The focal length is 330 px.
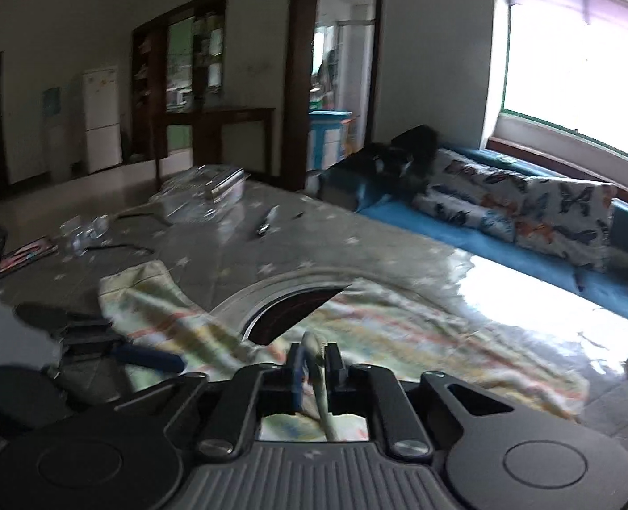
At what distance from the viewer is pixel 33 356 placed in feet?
0.430

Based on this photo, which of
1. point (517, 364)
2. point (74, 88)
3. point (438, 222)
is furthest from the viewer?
point (74, 88)

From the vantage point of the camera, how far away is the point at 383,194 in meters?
1.670

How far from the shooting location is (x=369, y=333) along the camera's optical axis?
367mm

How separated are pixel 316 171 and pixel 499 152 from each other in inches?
81.29

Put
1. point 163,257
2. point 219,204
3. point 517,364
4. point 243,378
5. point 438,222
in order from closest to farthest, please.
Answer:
1. point 243,378
2. point 517,364
3. point 163,257
4. point 219,204
5. point 438,222

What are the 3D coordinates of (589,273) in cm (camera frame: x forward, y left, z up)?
(129.1, -144.7, -7.4)

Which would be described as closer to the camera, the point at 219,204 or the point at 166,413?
the point at 166,413

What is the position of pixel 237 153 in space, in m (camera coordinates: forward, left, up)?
(3.058, 0.734, 0.985)

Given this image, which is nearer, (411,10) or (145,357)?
(145,357)

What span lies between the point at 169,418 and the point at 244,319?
0.322 m

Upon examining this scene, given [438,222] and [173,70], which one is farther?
[173,70]

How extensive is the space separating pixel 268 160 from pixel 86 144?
2.658 m

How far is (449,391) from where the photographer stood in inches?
3.02

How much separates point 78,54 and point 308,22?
3.346 meters

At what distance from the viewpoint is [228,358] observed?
1.006 feet

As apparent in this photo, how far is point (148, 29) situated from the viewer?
3.434 metres

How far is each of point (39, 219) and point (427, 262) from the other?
12.395 feet

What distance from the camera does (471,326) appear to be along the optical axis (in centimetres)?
38.2

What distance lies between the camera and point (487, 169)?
1.687 metres

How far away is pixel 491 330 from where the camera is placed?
376 mm

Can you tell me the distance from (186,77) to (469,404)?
490.2cm

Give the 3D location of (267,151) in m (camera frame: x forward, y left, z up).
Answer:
(2.870, 0.414, 0.933)
